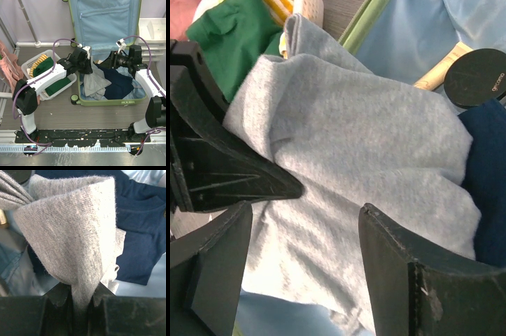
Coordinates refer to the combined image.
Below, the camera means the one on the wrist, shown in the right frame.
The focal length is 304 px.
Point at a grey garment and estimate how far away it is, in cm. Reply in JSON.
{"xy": [366, 147], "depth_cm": 22.0}
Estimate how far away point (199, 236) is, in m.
0.098
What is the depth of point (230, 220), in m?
0.114
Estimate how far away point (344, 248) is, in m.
0.247
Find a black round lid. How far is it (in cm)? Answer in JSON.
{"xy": [478, 77], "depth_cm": 29.6}
